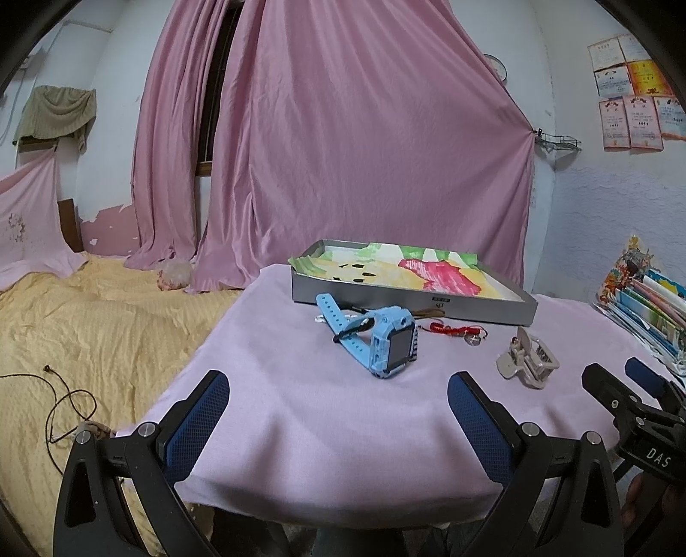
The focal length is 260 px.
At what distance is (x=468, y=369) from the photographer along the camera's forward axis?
22.4 centimetres

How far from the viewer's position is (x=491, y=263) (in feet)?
3.77

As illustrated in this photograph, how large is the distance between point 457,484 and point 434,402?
73 millimetres

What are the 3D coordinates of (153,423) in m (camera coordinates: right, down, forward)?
(-0.062, 0.042, 0.064)

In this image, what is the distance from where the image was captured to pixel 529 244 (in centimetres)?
119.5

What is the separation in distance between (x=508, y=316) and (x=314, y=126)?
1067 millimetres

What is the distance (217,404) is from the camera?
0.09 m

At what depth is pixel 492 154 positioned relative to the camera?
0.97 m

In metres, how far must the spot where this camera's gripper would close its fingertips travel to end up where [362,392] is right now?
0.07

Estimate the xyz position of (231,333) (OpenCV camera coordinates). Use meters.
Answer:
(-0.106, 0.034, 0.242)

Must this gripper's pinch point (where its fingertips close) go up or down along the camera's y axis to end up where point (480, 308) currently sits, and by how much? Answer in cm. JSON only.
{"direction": "up", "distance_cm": 2.3}

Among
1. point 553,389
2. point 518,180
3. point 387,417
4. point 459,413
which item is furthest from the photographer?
point 518,180

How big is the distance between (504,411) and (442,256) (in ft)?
1.61

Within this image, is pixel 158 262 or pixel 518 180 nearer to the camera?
pixel 518 180

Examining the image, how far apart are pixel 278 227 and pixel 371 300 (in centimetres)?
83.6

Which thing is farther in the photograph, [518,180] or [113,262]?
[113,262]

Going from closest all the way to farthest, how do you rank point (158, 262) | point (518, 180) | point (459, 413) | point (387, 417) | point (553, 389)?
point (459, 413) < point (387, 417) < point (553, 389) < point (518, 180) < point (158, 262)

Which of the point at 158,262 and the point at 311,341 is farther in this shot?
the point at 158,262

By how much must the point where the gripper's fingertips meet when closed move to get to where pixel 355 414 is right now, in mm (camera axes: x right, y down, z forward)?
(11, 45, 40)

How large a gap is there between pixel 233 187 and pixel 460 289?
973 millimetres

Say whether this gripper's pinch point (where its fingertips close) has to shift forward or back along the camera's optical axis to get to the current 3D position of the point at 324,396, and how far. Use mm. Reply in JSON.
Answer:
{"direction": "forward", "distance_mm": 52}

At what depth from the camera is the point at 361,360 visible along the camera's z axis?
0.22 metres

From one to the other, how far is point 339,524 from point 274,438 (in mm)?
67

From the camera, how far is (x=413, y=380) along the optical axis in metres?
0.21

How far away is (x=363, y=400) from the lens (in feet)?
0.60

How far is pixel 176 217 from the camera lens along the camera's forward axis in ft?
4.12

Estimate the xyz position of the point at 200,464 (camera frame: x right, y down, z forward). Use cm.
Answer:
(-8.1, 9.6, 11.5)
